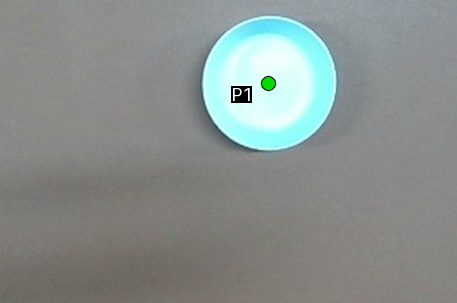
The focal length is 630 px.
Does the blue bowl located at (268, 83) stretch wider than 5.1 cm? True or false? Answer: true
